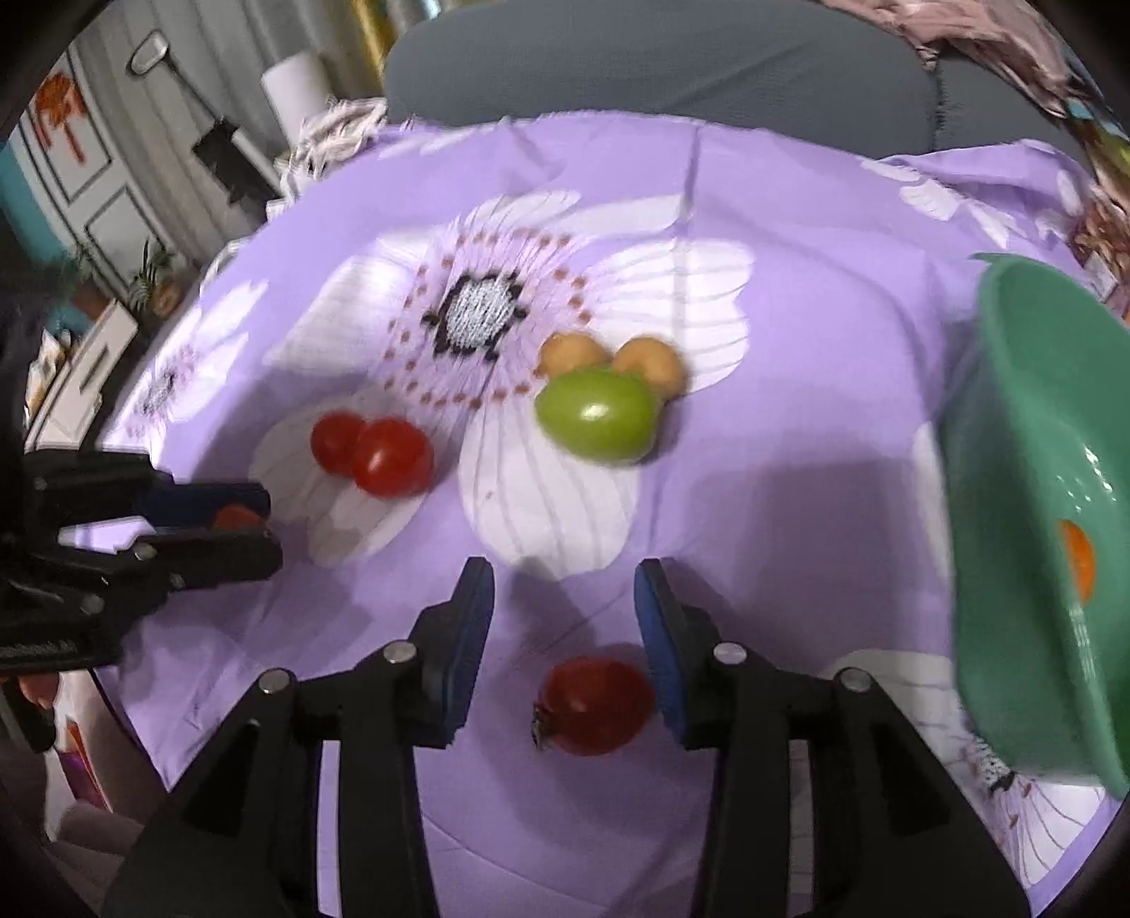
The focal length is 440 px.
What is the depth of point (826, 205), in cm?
22.4
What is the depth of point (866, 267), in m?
0.180
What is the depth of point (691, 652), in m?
0.079
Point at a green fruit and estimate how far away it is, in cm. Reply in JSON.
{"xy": [598, 412], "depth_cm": 13.4}
